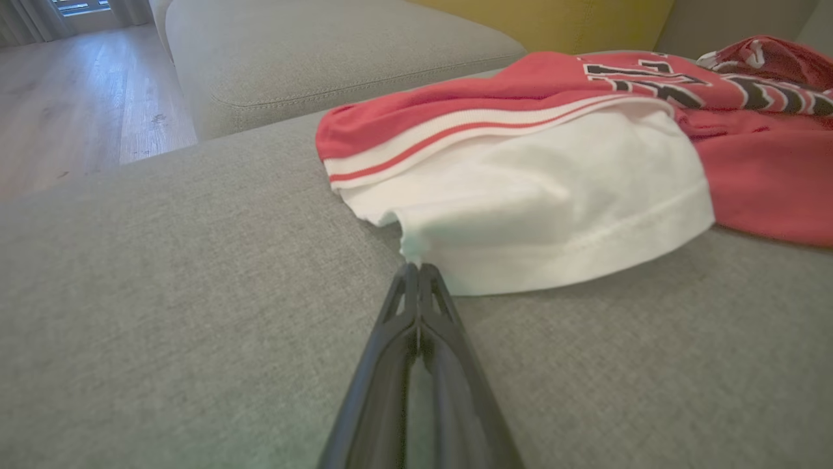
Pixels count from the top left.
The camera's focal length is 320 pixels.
(1) depth from camera for the white cloth at (536, 210)
Measure in meters. Just the number.
Solution: 0.11
(2) i wonder if the white cloth at (536, 210) is wider than 0.03 metres
Reply YES or NO.
Solution: YES
(3) How far apart are the grey sofa seat at (198, 271) and the white cloth at (536, 210) in real space, point to point, in meters? Just the number.
Solution: 0.12
(4) Is the garment at (753, 119) or is the grey sofa seat at (198, 271) the farther one from the camera?
Solution: garment
